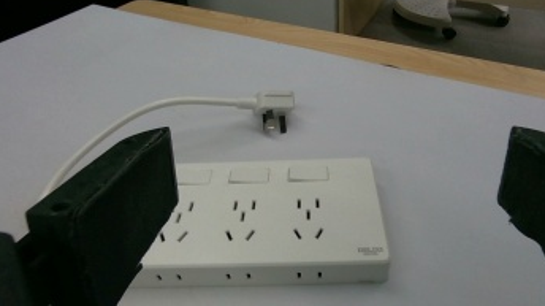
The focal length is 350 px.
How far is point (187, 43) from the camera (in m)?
0.488
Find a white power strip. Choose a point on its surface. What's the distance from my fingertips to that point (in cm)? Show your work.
Where the fingertips would meet: pixel (334, 135), depth ≈ 11.2 cm
White power strip: pixel (276, 222), depth ≈ 22.5 cm
Forward = object depth - fingertip depth = 22.5 - 11.2 = 11.3 cm
Right of the fingertips ≈ -2.9 cm
Down from the fingertips ≈ 6.4 cm
Total distance = √(forward² + right² + down²) = √(11.3² + (-2.9)² + 6.4²) = 13.3 cm
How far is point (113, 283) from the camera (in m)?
0.067
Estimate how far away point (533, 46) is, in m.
1.649
